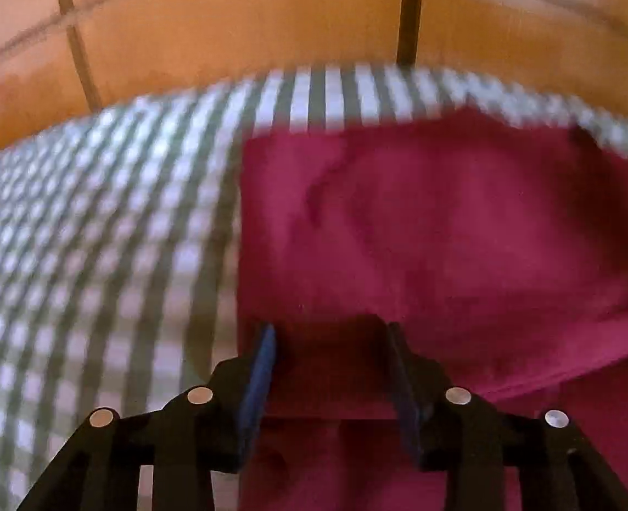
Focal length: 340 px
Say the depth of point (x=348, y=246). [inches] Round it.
6 inches

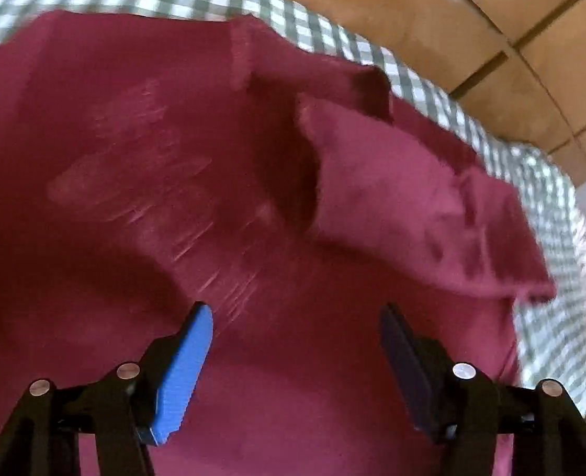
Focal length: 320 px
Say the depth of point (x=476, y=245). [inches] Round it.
9 inches

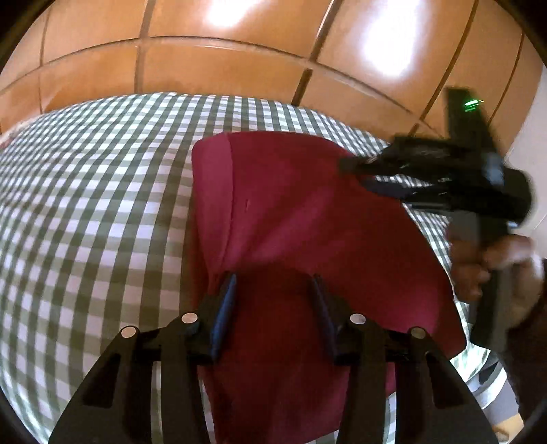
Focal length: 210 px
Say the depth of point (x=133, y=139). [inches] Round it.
10 inches

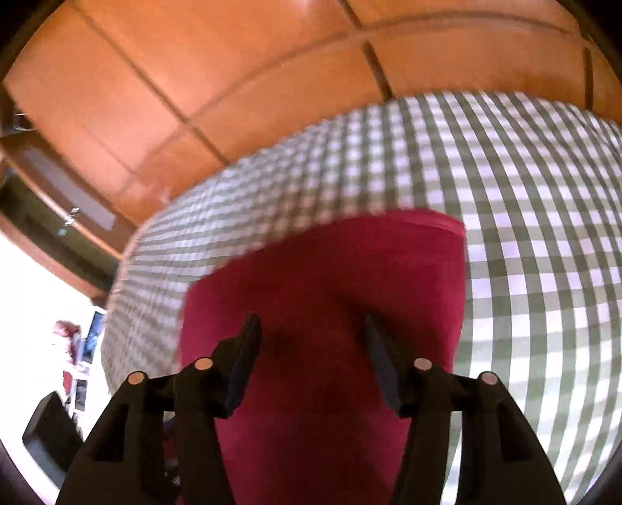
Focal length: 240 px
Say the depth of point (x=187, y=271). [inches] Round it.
12 inches

